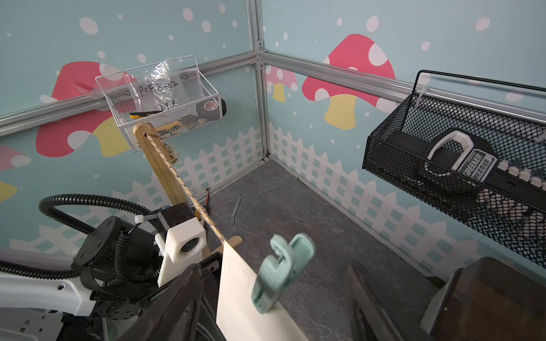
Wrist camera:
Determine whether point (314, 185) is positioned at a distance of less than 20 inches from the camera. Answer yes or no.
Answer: No.
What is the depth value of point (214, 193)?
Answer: Around 80.5 centimetres.
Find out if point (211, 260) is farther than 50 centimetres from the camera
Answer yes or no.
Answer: No.
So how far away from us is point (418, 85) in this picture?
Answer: Around 38.7 centimetres.
